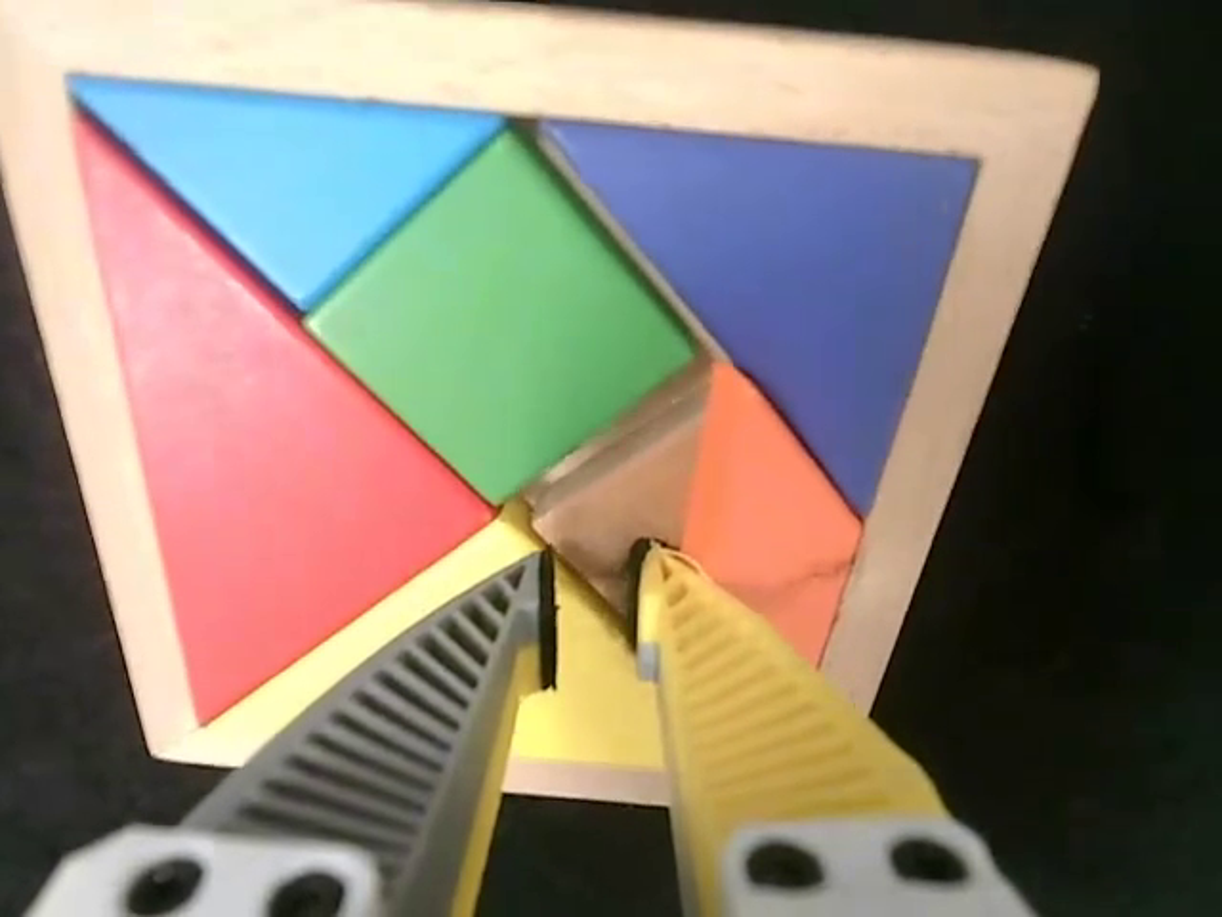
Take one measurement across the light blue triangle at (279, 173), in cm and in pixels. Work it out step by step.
Actual size ≈ 2.2 cm
Endpoints: (269, 282), (287, 95)
Size in pixels = √((287 - 269)² + (282 - 95)²) = 188 px
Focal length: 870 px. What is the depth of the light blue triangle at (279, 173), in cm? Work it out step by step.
Depth = focal length × actual size / size in pixels = 870 × 2.2 / 188 = 10.2 cm
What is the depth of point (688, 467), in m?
0.12
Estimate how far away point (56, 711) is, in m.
0.15
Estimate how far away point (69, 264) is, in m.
0.11
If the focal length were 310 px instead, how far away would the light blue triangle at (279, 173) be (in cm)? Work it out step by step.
Depth = focal length × actual size / size in pixels = 310 × 2.2 / 188 = 3.6 cm
